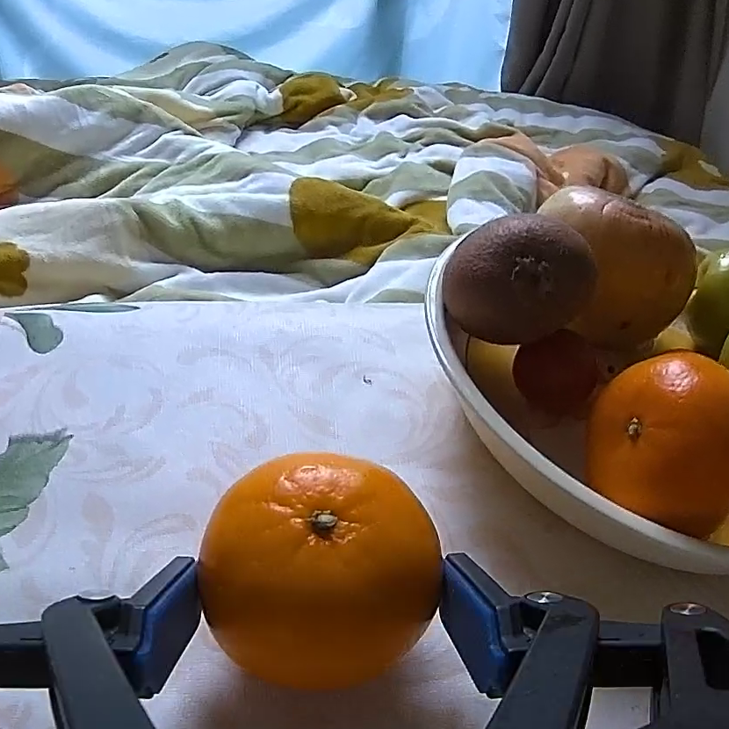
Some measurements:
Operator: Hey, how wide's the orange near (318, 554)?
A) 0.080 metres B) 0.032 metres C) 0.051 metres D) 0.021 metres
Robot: C
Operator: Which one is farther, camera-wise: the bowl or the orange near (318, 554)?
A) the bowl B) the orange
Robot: A
